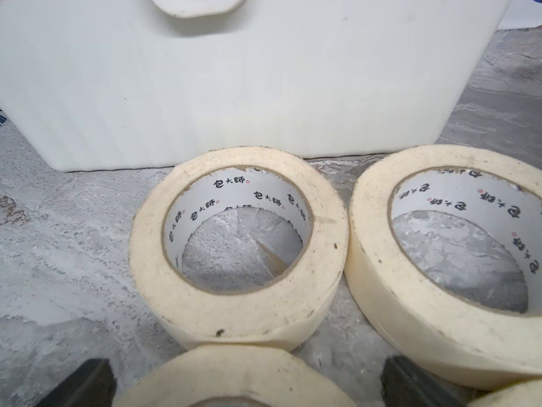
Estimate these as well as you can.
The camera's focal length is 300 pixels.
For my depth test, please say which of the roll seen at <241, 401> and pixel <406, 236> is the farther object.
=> Pixel <406, 236>.
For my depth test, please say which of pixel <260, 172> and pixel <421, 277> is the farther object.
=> Pixel <260, 172>.
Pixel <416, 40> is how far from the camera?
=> 165 mm.
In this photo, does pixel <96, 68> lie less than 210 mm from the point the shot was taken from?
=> Yep.
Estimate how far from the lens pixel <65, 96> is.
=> 177 mm.
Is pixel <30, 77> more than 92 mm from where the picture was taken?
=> Yep.
